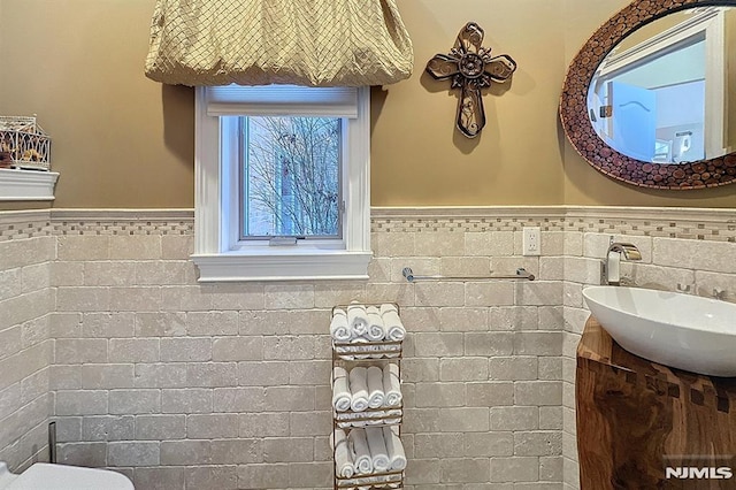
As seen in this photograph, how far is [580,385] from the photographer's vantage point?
1.40m

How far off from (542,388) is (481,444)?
35 centimetres

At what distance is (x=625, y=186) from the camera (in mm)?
1774

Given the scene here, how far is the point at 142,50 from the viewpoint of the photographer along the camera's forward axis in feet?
6.05

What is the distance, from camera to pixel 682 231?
5.27 feet

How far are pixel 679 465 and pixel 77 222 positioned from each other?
2173mm

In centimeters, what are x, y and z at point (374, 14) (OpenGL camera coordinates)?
(2, 84, -167)

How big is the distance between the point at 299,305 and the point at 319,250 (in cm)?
25

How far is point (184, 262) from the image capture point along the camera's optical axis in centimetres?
187

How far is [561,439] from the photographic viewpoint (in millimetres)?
1979

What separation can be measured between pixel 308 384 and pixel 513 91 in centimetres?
150

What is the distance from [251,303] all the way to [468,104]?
122 centimetres

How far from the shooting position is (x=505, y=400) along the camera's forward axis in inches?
77.3

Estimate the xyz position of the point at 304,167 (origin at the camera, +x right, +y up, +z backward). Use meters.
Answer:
(-0.29, 0.35, -2.06)

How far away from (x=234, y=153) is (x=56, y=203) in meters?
0.72

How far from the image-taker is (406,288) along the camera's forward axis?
1.93m

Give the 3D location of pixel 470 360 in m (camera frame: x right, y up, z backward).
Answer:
(0.44, -0.49, -1.95)

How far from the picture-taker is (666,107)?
165 cm
